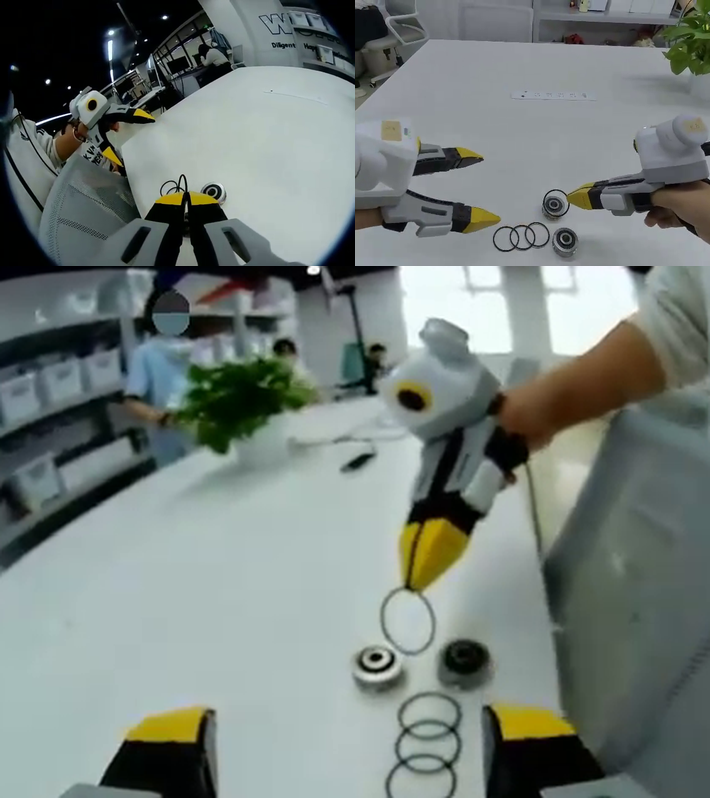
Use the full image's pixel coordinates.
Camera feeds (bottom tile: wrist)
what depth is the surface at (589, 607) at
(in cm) 27.7 cm.
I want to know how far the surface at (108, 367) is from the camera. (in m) 1.807 m.
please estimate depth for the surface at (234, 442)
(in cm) 87.7 cm.
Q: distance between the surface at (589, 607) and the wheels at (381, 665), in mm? It comes to 201 mm.
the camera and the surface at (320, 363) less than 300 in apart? Yes
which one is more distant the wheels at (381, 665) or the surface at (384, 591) The surface at (384, 591) is further away.
